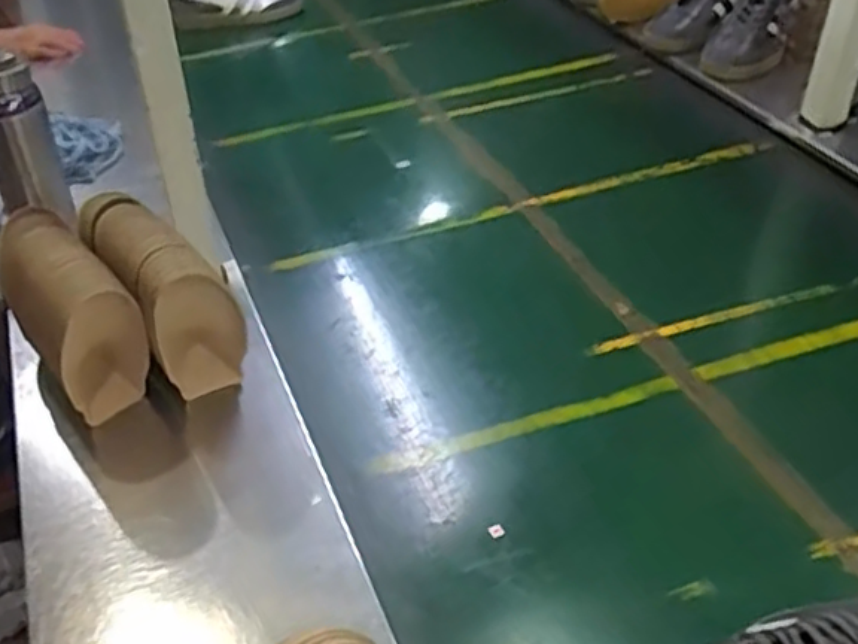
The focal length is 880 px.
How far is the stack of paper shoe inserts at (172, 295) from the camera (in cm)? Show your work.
Endpoints: (111, 192), (231, 386)
True size ~ 22.5 cm
Size in pixels = sqrt((231 - 111)**2 + (386 - 192)**2) = 228 px
Depth = focal length * true size / size in pixels = 880 * 22.5 / 228 = 86.8 cm
